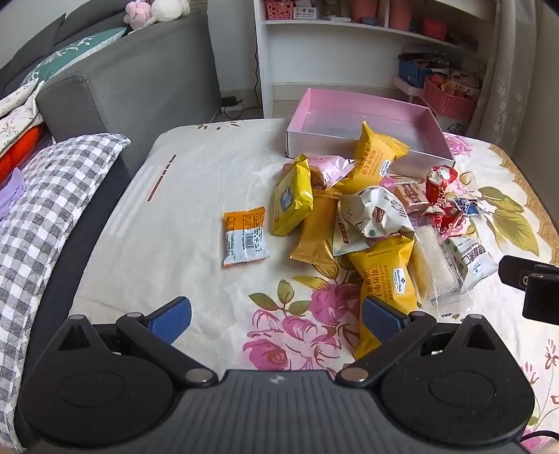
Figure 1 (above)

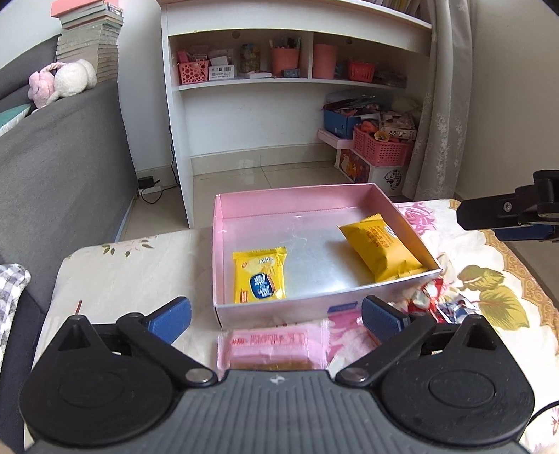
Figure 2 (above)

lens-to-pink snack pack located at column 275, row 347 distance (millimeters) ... 214
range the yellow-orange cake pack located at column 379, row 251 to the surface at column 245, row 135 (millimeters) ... 1026
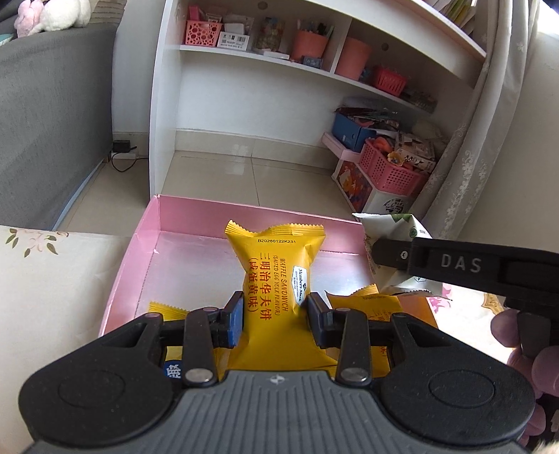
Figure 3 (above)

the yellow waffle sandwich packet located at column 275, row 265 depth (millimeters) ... 149
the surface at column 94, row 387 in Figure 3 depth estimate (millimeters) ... 44
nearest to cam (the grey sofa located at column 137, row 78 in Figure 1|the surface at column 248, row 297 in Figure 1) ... surface at column 248, row 297 in Figure 1
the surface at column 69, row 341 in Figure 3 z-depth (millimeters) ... 140
